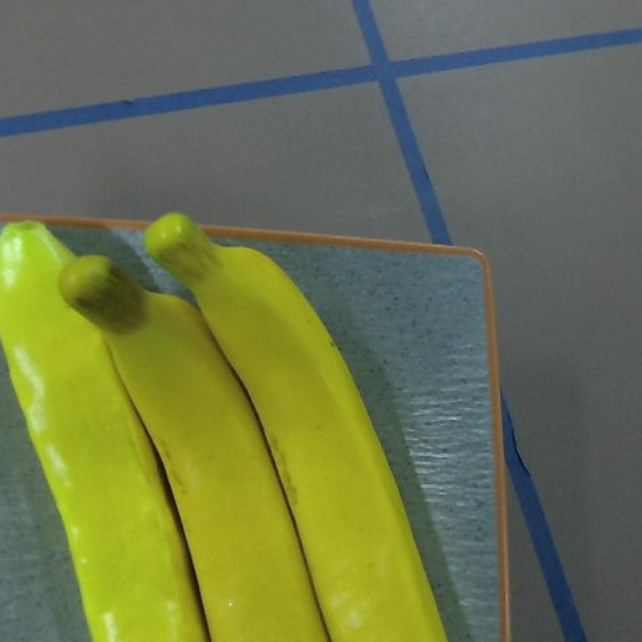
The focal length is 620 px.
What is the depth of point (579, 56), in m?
0.37
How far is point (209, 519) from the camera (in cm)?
19.8
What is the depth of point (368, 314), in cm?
25.1
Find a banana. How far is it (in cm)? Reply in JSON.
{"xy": [86, 431], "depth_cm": 19.8}
